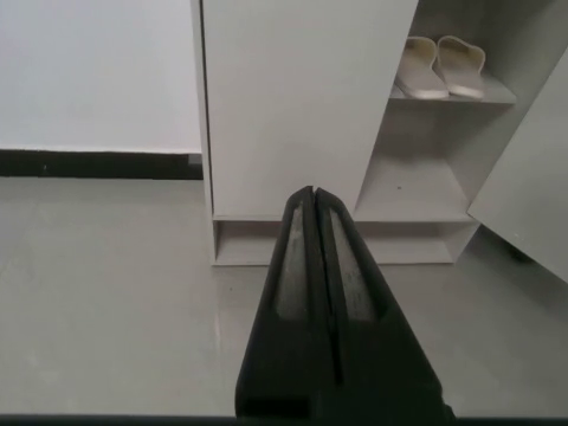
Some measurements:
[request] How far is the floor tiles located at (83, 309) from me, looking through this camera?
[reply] 73.6 centimeters
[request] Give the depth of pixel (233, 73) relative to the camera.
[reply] 51.8 centimeters
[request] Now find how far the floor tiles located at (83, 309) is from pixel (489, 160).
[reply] 84.1 centimeters
